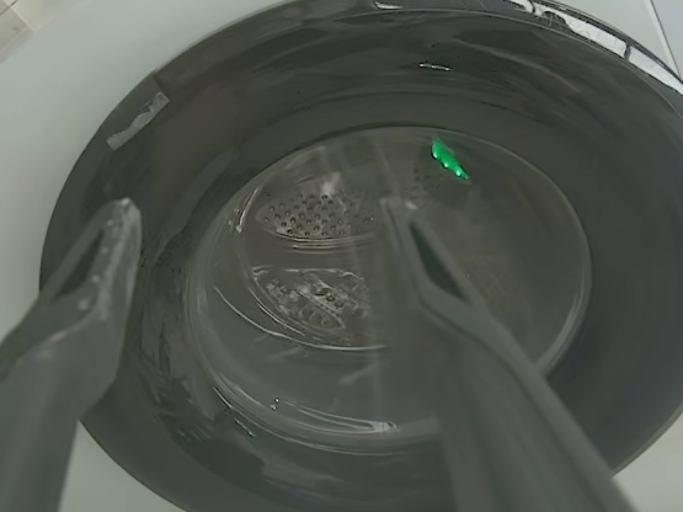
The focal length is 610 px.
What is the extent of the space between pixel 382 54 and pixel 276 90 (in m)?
0.07

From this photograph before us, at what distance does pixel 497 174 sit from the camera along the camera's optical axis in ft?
1.44

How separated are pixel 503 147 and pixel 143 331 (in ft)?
0.92

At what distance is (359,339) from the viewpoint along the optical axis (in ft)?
1.89

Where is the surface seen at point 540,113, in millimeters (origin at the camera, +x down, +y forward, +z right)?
(-88, 382, 122)

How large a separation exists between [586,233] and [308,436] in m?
0.29

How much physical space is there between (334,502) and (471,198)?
11.78 inches

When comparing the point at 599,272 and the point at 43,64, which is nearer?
the point at 43,64

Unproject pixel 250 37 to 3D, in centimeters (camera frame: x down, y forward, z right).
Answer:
(-12.2, 32.4, -5.0)

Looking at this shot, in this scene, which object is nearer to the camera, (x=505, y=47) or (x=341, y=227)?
(x=505, y=47)

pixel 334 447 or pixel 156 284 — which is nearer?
pixel 156 284

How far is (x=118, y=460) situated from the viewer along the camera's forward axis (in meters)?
0.50

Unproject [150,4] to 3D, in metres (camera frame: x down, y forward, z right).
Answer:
(-0.146, 0.329, -0.110)

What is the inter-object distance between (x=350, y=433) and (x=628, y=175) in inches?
12.71

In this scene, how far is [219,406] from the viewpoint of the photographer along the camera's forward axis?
19.99 inches

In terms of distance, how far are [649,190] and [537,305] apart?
0.14m

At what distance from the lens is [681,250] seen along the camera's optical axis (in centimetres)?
44.3

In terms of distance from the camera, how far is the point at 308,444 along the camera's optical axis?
557 millimetres

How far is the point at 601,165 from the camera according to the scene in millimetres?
408

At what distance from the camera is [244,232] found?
46.9cm

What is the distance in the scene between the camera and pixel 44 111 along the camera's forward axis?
36.1 cm
